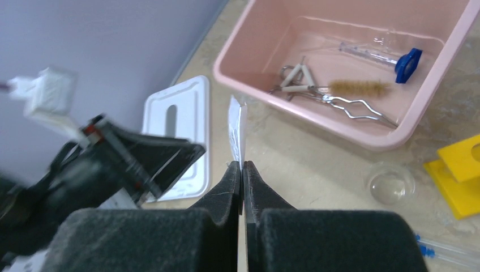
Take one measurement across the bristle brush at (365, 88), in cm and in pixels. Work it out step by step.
Real size ≈ 9.5 cm
Endpoints: (329, 88), (391, 89)
Size in the image = √((391 − 329)² + (89 − 88)²) = 62 px
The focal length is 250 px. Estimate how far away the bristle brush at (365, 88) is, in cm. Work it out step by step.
Distance from the camera = focal length × real size ÷ size in the image = 250 × 9.5 ÷ 62 = 38.3 cm
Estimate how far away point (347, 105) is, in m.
0.410
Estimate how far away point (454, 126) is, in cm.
33.9
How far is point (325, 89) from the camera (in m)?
0.436
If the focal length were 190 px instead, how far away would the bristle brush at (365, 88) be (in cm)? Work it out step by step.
Distance from the camera = focal length × real size ÷ size in the image = 190 × 9.5 ÷ 62 = 29.1 cm
